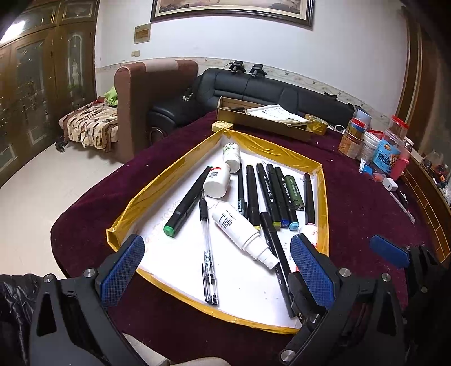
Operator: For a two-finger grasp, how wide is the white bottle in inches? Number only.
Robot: 1.2
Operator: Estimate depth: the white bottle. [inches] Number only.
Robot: 7.6
